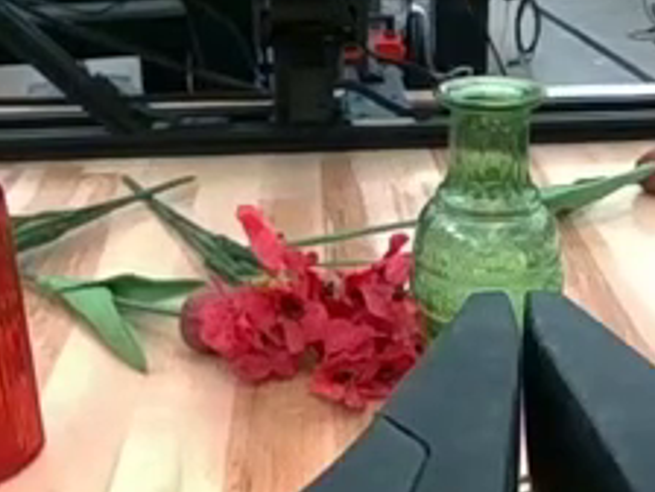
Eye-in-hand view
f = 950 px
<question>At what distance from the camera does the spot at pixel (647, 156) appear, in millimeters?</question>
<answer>659</answer>
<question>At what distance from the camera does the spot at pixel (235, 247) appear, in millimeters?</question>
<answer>578</answer>
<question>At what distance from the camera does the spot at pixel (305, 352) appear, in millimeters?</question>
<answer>463</answer>
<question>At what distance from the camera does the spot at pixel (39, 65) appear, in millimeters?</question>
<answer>722</answer>
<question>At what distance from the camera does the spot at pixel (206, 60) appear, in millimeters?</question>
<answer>1066</answer>
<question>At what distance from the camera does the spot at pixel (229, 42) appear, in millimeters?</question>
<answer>1060</answer>
